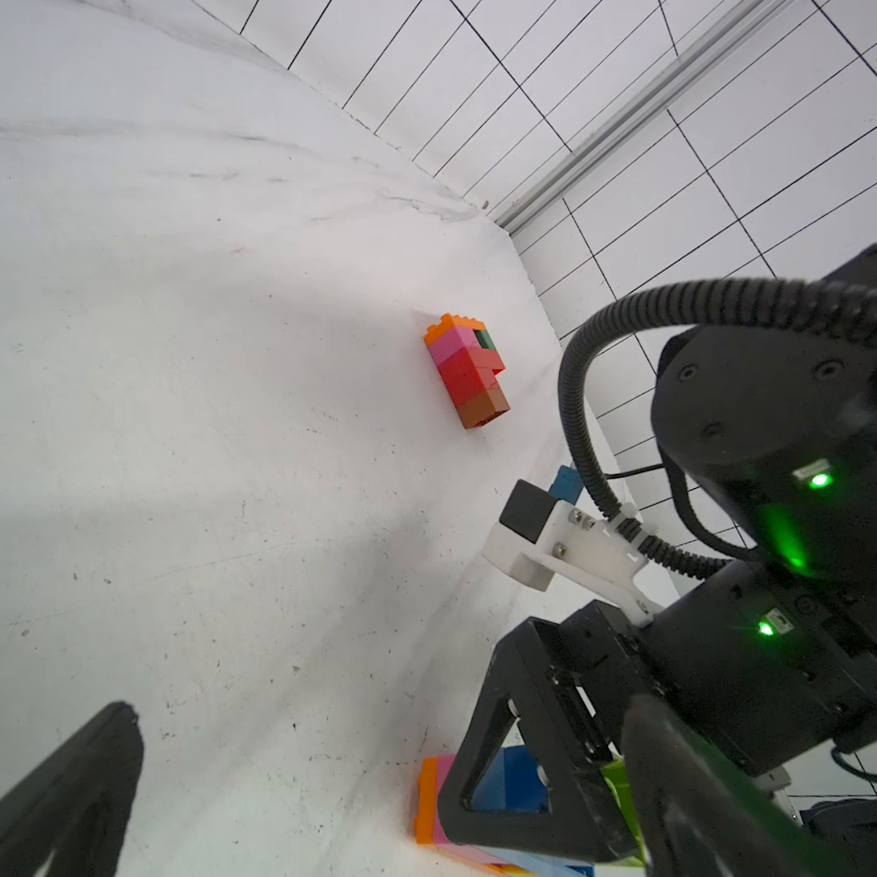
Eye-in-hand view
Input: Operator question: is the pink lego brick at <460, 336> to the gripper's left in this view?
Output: no
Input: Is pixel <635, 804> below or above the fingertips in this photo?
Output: below
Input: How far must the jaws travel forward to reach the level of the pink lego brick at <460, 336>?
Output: 0.345 meters
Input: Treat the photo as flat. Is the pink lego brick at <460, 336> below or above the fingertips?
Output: above
